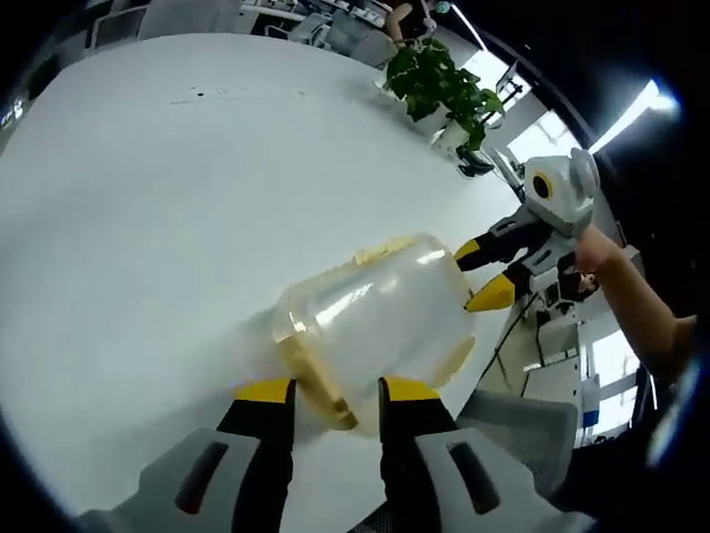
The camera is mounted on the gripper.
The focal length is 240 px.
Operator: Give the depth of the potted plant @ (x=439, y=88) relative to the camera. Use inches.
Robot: Close to 16.7 in.
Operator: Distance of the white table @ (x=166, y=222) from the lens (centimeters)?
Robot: Maybe 16.3 cm.
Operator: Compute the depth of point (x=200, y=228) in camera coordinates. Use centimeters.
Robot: Roughly 17.9 cm from the viewpoint.
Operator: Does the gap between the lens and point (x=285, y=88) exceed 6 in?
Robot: Yes
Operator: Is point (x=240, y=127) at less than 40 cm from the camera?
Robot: Yes
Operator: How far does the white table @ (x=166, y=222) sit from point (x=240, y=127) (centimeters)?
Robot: I'd say 17.7 cm.
